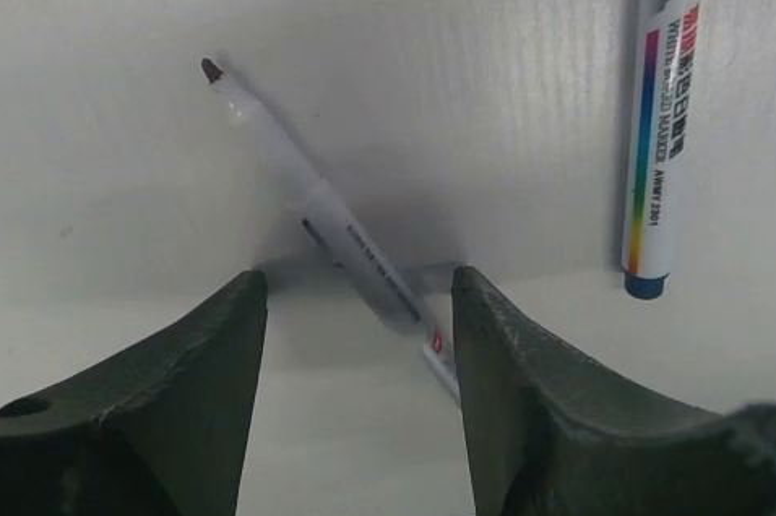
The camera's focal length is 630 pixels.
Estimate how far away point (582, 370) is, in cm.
9.2
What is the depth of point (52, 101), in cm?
12.5
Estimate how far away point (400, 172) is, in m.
0.135
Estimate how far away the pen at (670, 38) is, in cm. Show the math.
Actual span ≈ 1.0 cm
Endpoints: (637, 35), (695, 41)
Span in pixels = √((695 - 637)² + (41 - 35)²) = 58 px
Distance from the camera = focal length × actual span / span in pixels = 630 × 1.0 / 58 = 10.9 cm
